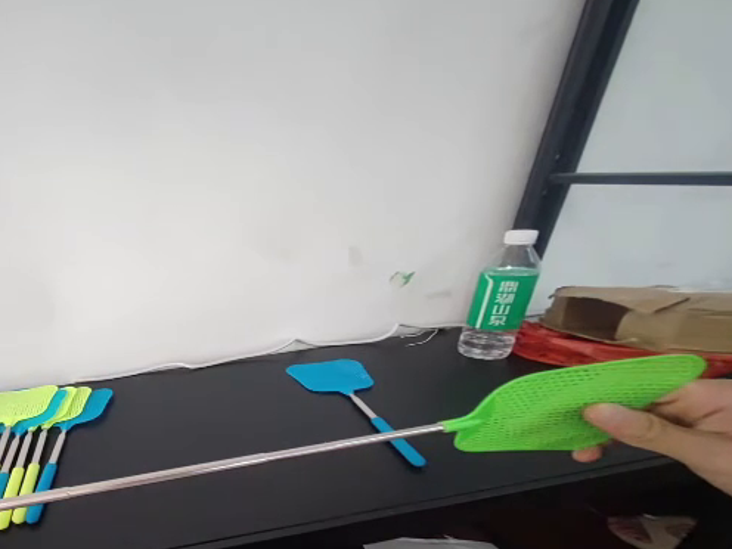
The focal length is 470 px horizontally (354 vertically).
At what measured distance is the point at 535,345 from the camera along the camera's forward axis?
2.655 ft

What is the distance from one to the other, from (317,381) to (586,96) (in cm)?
57.2

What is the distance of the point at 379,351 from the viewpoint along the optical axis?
0.86m

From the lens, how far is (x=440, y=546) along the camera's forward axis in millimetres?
1167

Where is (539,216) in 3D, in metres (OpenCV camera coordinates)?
(0.221, -0.096, 0.898)

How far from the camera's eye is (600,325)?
910 mm

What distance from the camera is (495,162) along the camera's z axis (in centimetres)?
85.8

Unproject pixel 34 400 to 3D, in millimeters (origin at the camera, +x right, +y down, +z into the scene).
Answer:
(-414, 208, 502)

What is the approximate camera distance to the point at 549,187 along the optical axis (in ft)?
2.92

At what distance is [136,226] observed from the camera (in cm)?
60.5

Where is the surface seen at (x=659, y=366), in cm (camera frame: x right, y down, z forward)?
(13.5, 6.6, 31.3)

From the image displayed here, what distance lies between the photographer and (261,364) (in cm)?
75.8

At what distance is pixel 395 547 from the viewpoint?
1.15 meters
